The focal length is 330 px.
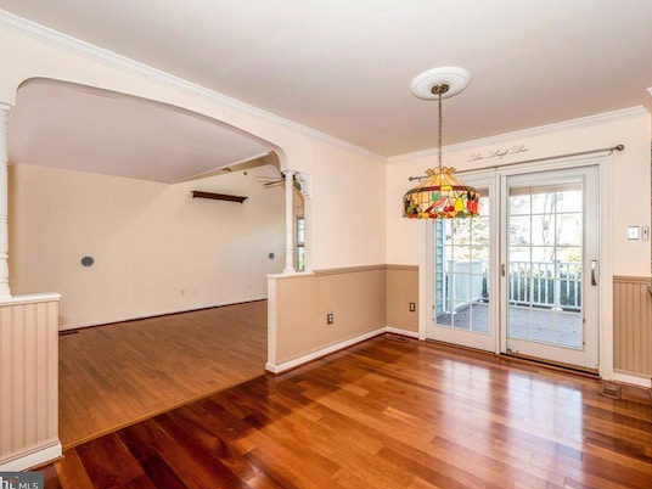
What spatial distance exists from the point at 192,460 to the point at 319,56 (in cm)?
262

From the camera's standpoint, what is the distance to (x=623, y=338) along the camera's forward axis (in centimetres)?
286

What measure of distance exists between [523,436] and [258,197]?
6.58 metres

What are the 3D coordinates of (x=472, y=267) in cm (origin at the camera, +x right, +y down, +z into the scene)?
(178, 27, 388)

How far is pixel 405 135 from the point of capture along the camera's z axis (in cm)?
364

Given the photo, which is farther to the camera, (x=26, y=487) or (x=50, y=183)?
(x=50, y=183)

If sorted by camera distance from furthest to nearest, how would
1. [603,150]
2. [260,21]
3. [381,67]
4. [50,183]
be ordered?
1. [50,183]
2. [603,150]
3. [381,67]
4. [260,21]

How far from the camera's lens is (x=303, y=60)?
2.20 m

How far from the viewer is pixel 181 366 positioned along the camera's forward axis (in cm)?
357

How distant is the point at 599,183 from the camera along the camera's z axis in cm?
296

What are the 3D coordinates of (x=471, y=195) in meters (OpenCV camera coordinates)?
(0.89, -0.30, 1.95)

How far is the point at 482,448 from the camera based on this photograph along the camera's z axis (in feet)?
6.62

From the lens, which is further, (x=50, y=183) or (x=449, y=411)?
(x=50, y=183)

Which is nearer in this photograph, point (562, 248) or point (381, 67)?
point (381, 67)

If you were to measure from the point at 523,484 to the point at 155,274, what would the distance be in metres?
6.04

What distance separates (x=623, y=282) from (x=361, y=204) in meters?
2.83

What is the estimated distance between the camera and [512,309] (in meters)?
3.58

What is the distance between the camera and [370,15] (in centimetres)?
173

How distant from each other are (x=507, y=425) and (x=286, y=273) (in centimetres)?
230

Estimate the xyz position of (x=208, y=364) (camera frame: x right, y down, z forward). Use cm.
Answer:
(-123, 127, 363)

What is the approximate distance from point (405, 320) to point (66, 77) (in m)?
4.16

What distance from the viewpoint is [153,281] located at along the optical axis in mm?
6102

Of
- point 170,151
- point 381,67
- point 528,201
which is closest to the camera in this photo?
point 381,67
